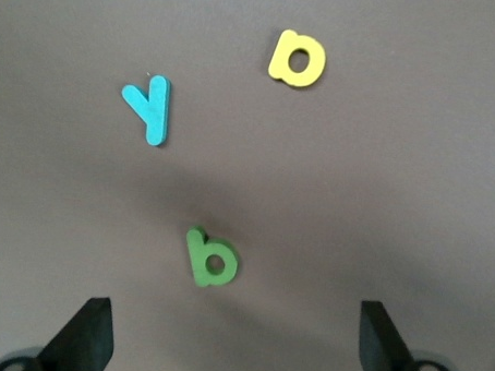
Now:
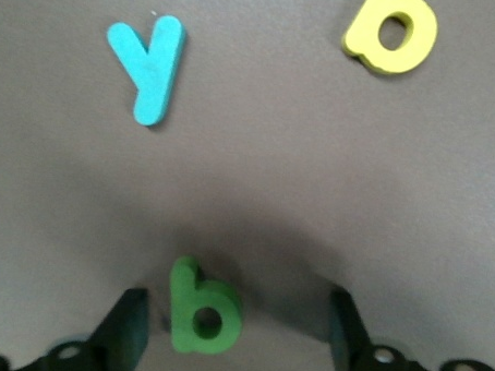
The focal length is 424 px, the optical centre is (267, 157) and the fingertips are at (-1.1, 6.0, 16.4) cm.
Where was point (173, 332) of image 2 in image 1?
[194, 274]
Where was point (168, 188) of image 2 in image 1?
[175, 183]
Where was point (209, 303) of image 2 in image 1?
[214, 251]
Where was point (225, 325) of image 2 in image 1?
[227, 264]
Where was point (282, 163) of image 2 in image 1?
[246, 155]
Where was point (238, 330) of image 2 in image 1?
[236, 266]
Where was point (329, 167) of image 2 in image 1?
[276, 153]
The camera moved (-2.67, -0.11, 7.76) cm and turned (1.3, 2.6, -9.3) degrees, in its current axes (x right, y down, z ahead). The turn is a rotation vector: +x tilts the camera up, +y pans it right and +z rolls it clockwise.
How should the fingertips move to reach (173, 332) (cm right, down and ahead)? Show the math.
In image 1: (194, 274)
Lens distortion: small
With the camera's turn undone = (194, 274) rotated by (-1.3, -2.6, 9.3) degrees = (154, 270)
Parallax in y = 270 - 332 = -62 px
Pixels from centre = 270 - 157 = 113 px
Depth = (focal length · move down - pixels from centre · move ahead) / parallax = (424 · (-0.11) - 113 · 7.76) / (-62) = (-46.64 - 876.88) / (-62) = -923.52 / (-62) = 14.9 cm
Right of the camera = (x - centre x) · depth / focal length = (173 - 267) · 14.9 / 424 = -3.3 cm
Down from the camera = (y - centre y) · depth / focal length = (332 - 157) · 14.9 / 424 = 6.1 cm
From the fingertips = (right, down, depth) - fingertips = (-3.3, 6.1, 14.9) - (-1.1, 6.0, 16.4) = (-2.2, 0.1, -1.5) cm
Is that point where the fingertips would close? maybe
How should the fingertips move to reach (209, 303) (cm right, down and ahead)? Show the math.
In image 1: (214, 251)
Lens distortion: small
With the camera's turn undone = (214, 251) rotated by (-1.3, -2.6, 9.3) degrees = (179, 250)
Parallax in y = 250 - 303 = -53 px
Pixels from centre = 250 - 157 = 93 px
Depth = (focal length · move down - pixels from centre · move ahead) / parallax = (424 · (-0.11) - 93 · 7.76) / (-53) = (-46.64 - 721.68) / (-53) = -768.32 / (-53) = 14.5 cm
Right of the camera = (x - centre x) · depth / focal length = (209 - 267) · 14.5 / 424 = -2.0 cm
Down from the camera = (y - centre y) · depth / focal length = (303 - 157) · 14.5 / 424 = 5.0 cm
From the fingertips = (right, down, depth) - fingertips = (-2.0, 5.0, 14.5) - (-1.1, 6.0, 16.4) = (-0.9, -1.0, -1.9) cm
Is that point where the fingertips would close? maybe
